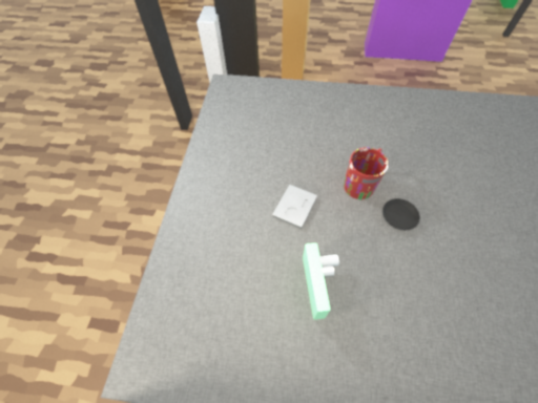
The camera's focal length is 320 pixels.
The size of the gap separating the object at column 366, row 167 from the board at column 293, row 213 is 8.3 cm.
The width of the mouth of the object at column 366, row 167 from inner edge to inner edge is 8.8 cm.
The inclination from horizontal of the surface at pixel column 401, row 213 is 0 deg.
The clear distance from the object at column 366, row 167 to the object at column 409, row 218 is 4.2 cm.
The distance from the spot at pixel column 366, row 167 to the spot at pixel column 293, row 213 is 24.3 cm.
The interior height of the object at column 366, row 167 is 10.6 cm.
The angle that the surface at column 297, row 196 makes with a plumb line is 89 deg.
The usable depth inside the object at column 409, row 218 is 1.2 cm.
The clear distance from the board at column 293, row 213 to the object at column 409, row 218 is 17.3 cm.
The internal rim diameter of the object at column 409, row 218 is 9.3 cm.
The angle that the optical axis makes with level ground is 59 deg.
